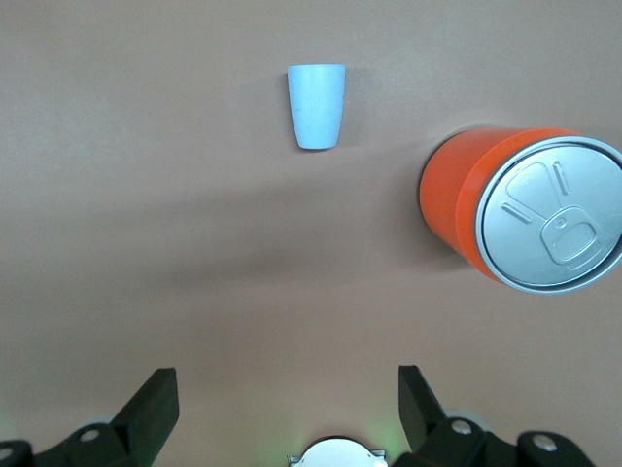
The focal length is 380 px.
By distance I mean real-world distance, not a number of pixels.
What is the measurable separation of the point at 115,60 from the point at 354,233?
43.5 centimetres

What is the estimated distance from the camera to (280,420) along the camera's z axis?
708mm

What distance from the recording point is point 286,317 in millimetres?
647

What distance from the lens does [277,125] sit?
56.0 cm

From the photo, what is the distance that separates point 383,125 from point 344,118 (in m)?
0.06

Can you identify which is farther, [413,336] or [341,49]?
[413,336]

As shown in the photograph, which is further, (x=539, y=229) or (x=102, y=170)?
(x=102, y=170)

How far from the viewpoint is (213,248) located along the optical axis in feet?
2.02

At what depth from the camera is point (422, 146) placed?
1.845 ft

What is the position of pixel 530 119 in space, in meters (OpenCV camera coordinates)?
(0.317, -0.170, 0.546)

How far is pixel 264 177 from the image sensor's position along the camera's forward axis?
581 mm

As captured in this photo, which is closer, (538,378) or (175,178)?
(175,178)

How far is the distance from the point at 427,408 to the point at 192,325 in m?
0.60

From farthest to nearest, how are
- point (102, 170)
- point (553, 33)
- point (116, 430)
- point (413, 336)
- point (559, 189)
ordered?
point (413, 336)
point (102, 170)
point (553, 33)
point (559, 189)
point (116, 430)

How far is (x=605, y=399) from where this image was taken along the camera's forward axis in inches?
26.52

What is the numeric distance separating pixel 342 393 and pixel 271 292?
9.28 inches

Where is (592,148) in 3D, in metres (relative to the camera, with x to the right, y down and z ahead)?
(0.269, -0.084, 0.359)

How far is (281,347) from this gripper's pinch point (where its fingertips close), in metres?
0.52

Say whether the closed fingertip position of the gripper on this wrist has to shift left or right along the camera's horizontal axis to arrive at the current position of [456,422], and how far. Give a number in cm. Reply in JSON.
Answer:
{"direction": "right", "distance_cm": 5.1}

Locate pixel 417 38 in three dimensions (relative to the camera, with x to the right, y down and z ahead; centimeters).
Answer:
(14.5, -27.4, 52.2)

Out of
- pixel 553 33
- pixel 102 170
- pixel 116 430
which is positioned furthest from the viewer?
pixel 102 170

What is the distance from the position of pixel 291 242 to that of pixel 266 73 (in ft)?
0.84

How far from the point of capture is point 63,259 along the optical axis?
0.62m

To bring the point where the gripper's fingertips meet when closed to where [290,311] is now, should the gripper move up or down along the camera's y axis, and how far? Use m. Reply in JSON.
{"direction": "down", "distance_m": 0.071}

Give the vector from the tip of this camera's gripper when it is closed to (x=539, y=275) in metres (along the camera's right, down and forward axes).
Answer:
(0.251, -0.017, 0.232)

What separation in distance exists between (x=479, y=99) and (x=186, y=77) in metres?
0.43

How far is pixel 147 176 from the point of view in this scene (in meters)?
0.58
